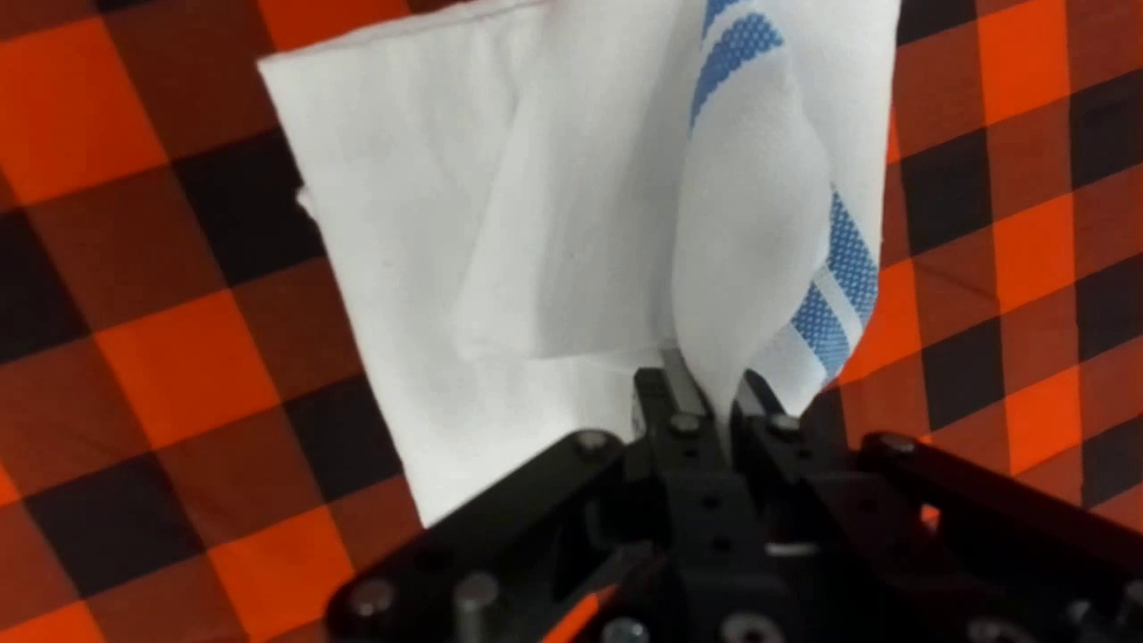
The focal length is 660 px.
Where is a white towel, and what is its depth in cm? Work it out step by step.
Position in the image: (593, 163)
Opposite edges: (342, 293), (886, 128)
Apparent size = √((886 - 342)² + (293 - 128)²) = 568 px
True size ≈ 15.8 cm
Distance from the camera = focal length × true size / apparent size = 660 × 15.8 / 568 = 18.4 cm
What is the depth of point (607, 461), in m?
0.116
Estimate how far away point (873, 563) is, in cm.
8.5
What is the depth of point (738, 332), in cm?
14.3
